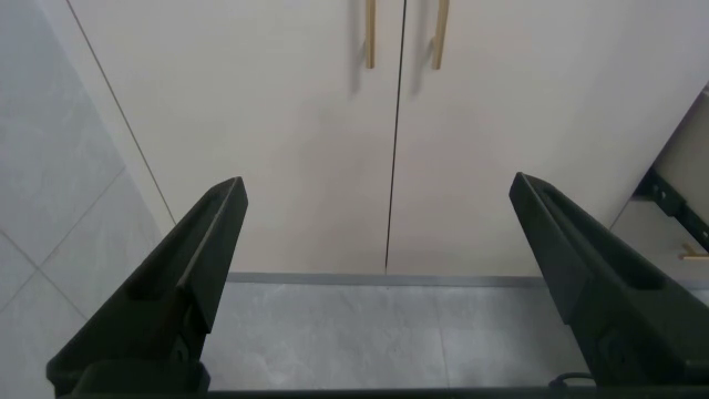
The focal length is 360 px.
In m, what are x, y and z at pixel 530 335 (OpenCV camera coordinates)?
(0.387, 0.293, 0.792)

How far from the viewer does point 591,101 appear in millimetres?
489

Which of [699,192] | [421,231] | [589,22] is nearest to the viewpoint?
[589,22]

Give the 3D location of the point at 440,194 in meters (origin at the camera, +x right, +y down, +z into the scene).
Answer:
(0.146, -0.014, 0.617)

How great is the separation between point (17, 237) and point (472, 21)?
603 millimetres

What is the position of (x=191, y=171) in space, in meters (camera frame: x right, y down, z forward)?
(-0.273, -0.053, 0.600)

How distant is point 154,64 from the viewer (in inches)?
18.69

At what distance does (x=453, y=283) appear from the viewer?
2.883 ft

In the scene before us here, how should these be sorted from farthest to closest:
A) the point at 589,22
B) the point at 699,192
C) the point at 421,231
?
the point at 421,231, the point at 699,192, the point at 589,22

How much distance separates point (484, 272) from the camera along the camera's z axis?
767mm

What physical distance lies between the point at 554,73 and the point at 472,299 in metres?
0.558

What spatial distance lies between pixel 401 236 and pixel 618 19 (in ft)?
1.480

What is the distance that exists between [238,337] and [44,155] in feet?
1.682

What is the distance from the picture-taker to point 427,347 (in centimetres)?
77.7

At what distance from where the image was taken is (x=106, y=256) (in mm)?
570

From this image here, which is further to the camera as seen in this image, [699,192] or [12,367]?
[699,192]

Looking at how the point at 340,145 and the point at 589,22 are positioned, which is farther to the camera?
the point at 340,145

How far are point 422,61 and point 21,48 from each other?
0.479 m

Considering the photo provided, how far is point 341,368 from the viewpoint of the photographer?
74.6 cm

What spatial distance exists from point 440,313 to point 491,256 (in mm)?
196

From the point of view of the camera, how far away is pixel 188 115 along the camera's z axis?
526mm

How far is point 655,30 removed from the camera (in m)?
0.425

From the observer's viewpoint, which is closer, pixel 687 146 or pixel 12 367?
pixel 12 367
